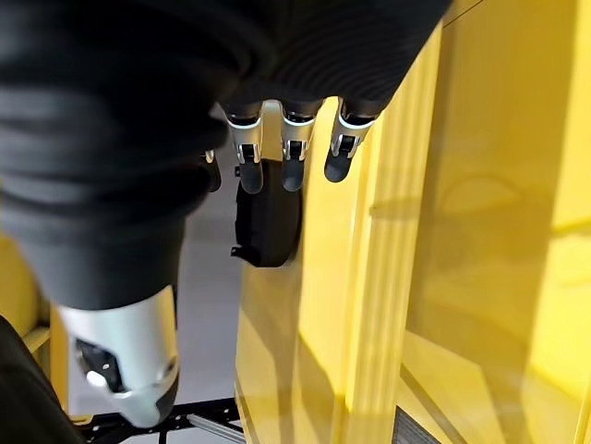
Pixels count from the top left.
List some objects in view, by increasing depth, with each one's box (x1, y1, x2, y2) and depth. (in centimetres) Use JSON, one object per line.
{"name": "yellow metal cabinet", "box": [236, 29, 440, 444], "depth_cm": 25.1}
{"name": "yellow metal cabinet", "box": [398, 0, 591, 444], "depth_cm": 44.0}

